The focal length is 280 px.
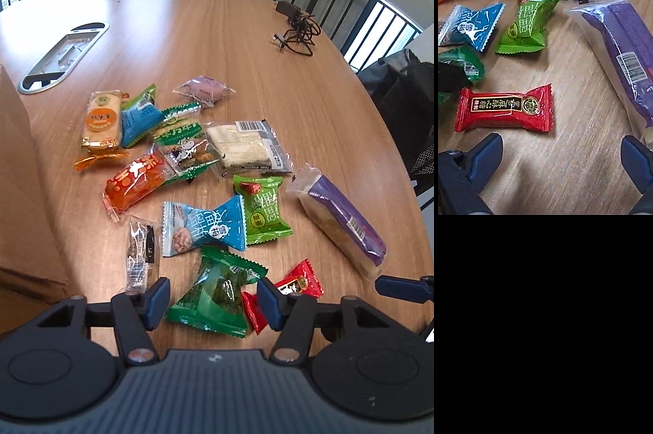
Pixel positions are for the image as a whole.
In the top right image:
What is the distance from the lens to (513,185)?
194mm

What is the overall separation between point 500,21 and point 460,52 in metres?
0.06

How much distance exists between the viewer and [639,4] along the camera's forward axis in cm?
23.4

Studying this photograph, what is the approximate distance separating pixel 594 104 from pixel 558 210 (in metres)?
0.08

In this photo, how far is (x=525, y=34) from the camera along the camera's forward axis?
0.21 m

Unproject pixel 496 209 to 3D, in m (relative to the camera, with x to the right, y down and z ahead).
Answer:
(-0.035, 0.073, 0.189)

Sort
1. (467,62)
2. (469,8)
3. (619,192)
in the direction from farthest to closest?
1. (469,8)
2. (467,62)
3. (619,192)

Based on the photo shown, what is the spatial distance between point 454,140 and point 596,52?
131mm

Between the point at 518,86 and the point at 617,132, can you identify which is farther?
the point at 518,86

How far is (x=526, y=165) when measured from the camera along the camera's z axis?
19.7 cm

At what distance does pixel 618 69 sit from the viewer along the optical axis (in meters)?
0.18

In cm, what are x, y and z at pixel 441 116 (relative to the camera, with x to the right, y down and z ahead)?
(-8.4, 0.9, 21.8)

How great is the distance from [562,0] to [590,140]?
130mm

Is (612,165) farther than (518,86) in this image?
No

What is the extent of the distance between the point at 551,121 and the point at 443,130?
0.285ft

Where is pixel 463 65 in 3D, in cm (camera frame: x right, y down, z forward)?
(-6.2, -3.0, 20.3)

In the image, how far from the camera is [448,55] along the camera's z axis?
0.21 metres

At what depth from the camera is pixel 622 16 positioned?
0.20 meters

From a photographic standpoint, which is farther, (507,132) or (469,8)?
(469,8)

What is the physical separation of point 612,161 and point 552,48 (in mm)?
103

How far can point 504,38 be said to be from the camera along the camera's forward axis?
0.22 metres

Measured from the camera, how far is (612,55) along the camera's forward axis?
0.619ft

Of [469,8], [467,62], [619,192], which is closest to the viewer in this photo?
[619,192]
